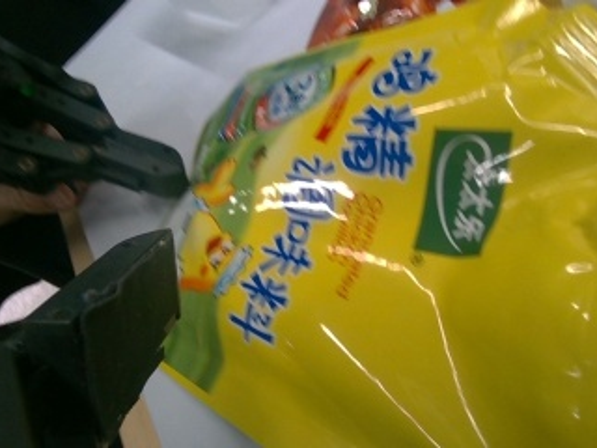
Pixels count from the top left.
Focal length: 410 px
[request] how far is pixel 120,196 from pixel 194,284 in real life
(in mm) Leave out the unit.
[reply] 138
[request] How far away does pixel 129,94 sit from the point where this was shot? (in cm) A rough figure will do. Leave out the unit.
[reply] 32
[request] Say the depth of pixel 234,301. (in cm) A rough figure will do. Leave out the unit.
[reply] 13
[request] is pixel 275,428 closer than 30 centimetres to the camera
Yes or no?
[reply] yes
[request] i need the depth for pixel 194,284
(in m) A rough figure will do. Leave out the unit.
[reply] 0.14
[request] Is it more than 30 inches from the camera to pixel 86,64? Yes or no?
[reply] no
